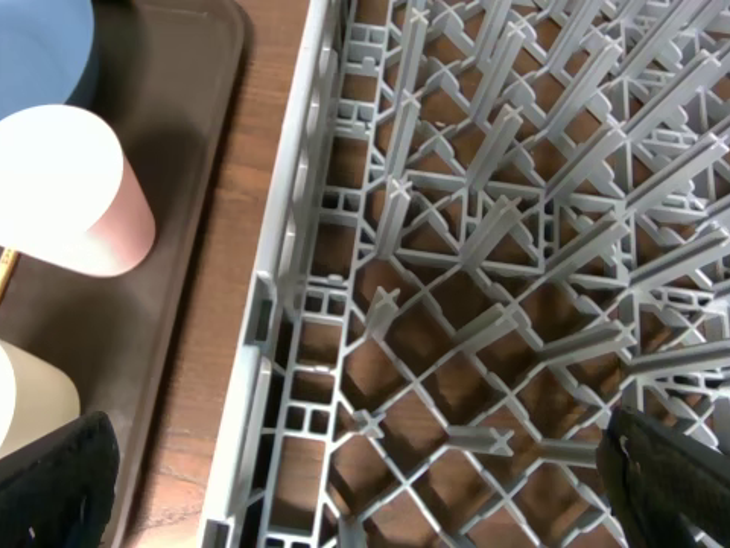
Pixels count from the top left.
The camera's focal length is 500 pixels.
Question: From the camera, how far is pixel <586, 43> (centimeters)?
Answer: 35.4 cm

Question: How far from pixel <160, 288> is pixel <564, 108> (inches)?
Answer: 11.1 in

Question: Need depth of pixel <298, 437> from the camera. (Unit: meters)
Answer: 0.270 m

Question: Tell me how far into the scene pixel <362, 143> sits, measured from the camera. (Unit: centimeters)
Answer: 34.0 cm

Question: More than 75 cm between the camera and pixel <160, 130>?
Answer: no

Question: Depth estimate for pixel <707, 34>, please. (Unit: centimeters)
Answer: 39.7 cm

